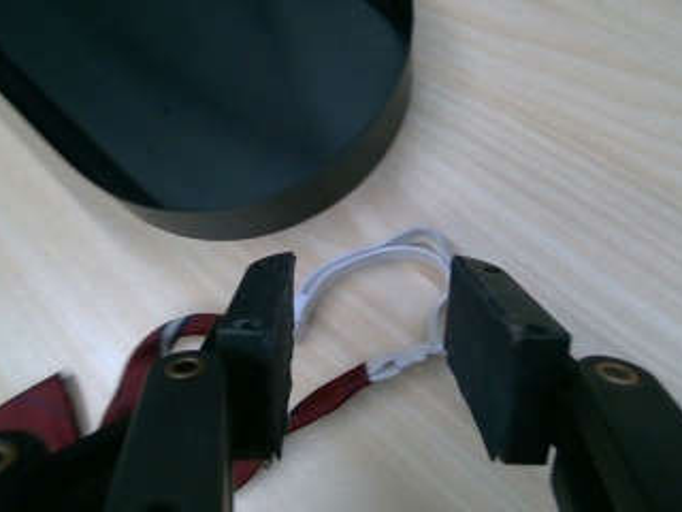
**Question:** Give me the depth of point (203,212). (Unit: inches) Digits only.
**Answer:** 6.2

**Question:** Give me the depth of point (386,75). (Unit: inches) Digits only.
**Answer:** 7.8

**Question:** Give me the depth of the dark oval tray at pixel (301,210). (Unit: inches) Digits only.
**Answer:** 6.8

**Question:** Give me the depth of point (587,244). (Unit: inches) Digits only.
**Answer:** 6.7

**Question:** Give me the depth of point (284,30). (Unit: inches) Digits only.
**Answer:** 8.3

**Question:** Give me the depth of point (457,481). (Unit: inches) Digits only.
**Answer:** 5.8

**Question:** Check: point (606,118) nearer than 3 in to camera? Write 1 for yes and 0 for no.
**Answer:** 0

